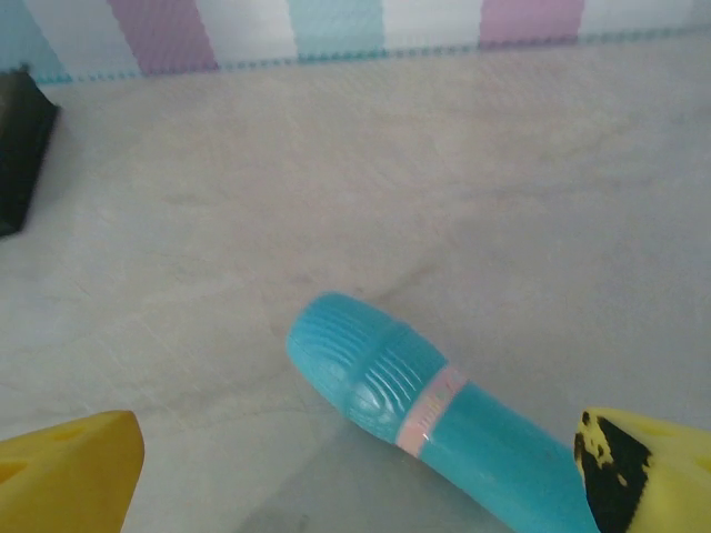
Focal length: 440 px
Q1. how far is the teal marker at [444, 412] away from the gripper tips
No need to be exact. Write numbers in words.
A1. Seven centimetres.

